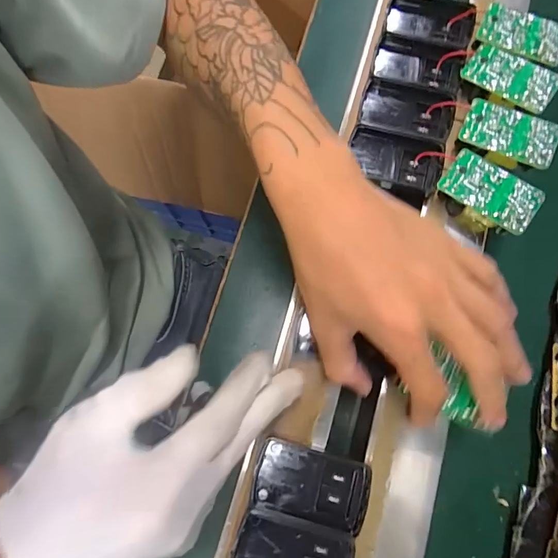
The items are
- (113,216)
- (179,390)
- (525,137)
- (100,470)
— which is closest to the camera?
(100,470)

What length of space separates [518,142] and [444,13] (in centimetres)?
13.7

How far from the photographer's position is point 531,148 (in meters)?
0.26

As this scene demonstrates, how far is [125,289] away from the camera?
39.7cm

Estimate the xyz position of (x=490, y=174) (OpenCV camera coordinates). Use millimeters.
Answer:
(146, -72, 258)

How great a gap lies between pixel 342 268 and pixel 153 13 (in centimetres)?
20.6

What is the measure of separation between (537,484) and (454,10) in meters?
0.37

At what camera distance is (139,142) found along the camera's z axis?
493 mm

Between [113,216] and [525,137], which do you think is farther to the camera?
[113,216]

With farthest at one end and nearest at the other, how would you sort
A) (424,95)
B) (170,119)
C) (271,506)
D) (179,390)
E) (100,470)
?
(170,119)
(424,95)
(271,506)
(179,390)
(100,470)

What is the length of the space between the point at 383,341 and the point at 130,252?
0.29 m

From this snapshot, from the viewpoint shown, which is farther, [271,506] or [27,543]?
[271,506]

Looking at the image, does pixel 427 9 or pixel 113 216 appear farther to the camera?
pixel 113 216

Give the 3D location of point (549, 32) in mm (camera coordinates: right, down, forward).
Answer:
(202, -184, 282)

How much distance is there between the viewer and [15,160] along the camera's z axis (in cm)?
21.5

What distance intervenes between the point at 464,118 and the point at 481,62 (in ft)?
0.16

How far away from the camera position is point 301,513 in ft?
0.76

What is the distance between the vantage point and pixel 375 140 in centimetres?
28.9

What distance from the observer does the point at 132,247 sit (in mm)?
393

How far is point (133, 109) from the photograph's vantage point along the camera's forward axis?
17.68 inches

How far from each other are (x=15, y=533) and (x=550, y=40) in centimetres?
44.8

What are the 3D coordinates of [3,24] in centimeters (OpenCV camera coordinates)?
(-13.4, -12.4, 19.8)

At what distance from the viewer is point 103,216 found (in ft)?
1.23
